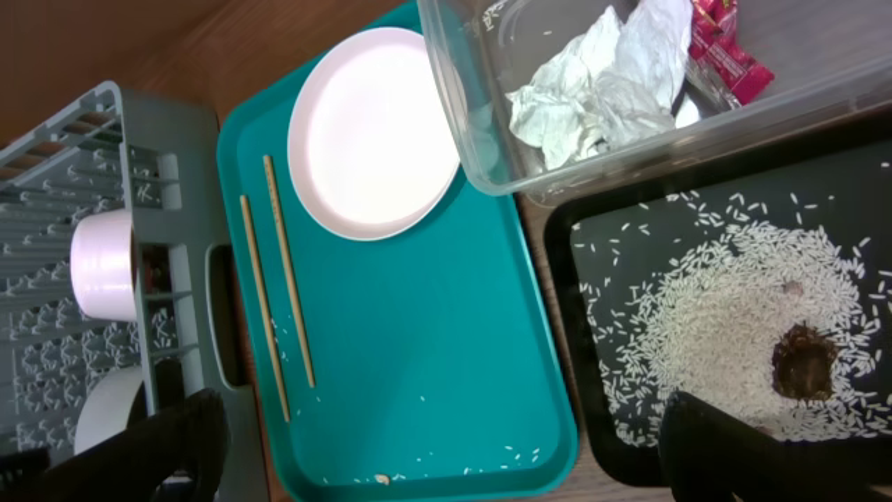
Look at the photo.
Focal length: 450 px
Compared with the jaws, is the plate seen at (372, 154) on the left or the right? Left.
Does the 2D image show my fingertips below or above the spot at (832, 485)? Above.
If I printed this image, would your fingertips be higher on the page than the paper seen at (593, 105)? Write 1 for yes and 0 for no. 0.
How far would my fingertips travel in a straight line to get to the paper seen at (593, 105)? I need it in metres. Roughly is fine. 0.26m.
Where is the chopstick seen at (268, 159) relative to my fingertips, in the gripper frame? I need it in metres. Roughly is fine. 0.18m to the left; 0.04m down; 0.39m forward.
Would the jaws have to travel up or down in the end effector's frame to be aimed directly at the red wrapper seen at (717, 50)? Up.
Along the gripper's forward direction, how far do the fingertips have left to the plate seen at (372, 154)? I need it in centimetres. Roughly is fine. 34cm.
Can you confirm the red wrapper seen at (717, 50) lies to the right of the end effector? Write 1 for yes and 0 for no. 1
